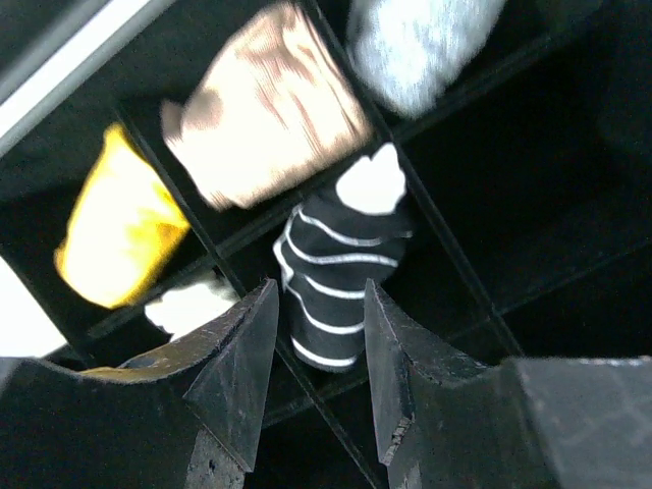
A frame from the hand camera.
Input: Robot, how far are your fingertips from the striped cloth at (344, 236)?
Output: approximately 2.8 cm
